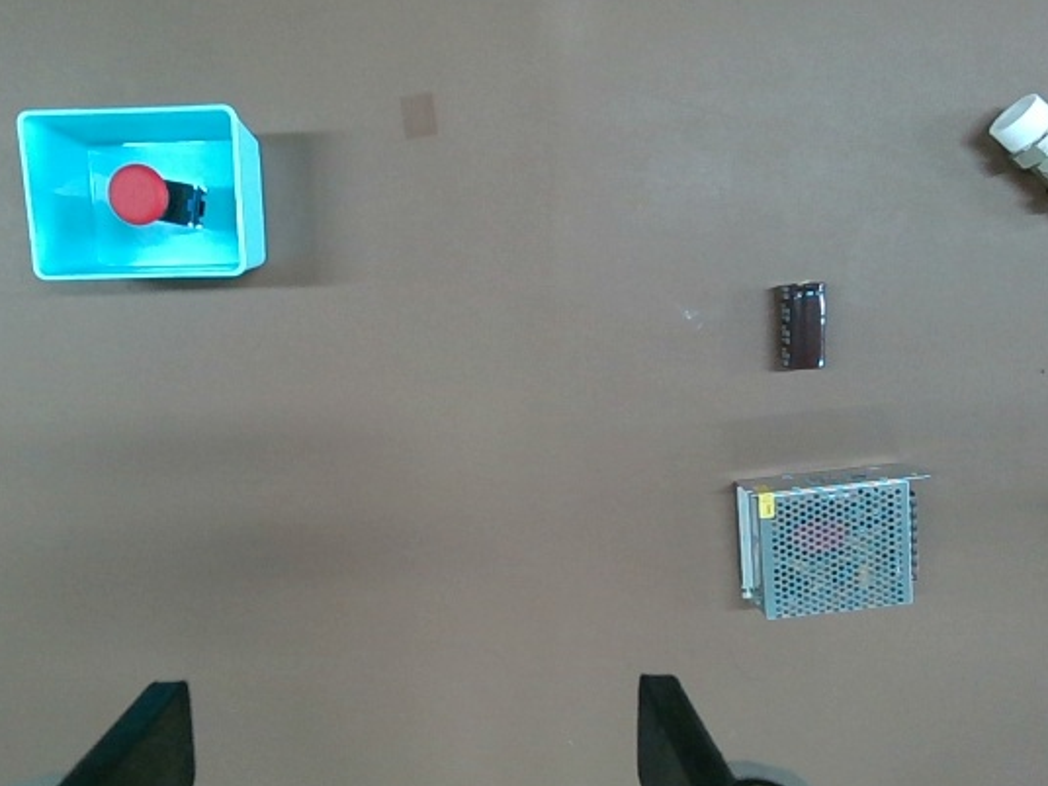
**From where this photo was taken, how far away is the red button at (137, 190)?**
48.4 centimeters

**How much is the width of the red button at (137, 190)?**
3.8 centimeters

